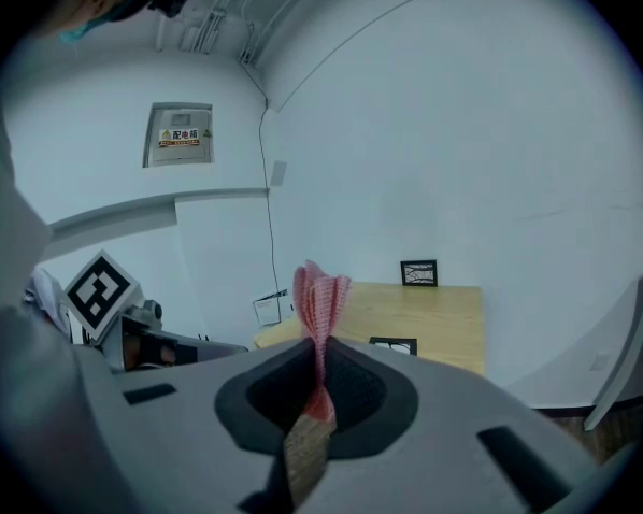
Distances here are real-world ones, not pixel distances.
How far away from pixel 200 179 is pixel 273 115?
0.773 m

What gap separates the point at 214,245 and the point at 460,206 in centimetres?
124.7

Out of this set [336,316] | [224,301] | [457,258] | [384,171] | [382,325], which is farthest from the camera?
[224,301]

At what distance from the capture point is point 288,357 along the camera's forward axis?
0.073 m

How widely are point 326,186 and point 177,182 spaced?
2.914 feet

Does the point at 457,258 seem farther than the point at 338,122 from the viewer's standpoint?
No

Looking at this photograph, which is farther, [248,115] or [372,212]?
[248,115]

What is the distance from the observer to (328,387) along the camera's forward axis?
8.7cm

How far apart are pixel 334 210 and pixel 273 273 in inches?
25.50

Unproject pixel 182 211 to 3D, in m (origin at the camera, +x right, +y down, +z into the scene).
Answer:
(-0.837, -0.278, 0.778)

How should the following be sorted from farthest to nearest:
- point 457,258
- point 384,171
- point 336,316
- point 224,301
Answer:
point 224,301 > point 384,171 > point 457,258 > point 336,316

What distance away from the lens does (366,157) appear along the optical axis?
2.163 ft

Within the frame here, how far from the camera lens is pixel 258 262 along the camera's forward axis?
1094mm

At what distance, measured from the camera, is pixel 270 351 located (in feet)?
0.259

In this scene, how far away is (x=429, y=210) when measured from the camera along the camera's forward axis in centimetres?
53.1

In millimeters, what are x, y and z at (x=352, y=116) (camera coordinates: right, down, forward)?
(151, -686, 642)

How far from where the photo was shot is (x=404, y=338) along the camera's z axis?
0.345 meters

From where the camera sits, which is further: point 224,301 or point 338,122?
point 224,301

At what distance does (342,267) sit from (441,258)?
19.96 inches

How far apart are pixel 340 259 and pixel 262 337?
1.899ft

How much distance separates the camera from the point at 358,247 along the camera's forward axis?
803 mm

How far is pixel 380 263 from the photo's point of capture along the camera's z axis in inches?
28.98

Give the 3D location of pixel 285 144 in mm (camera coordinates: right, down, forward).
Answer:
(-262, -826, 1038)
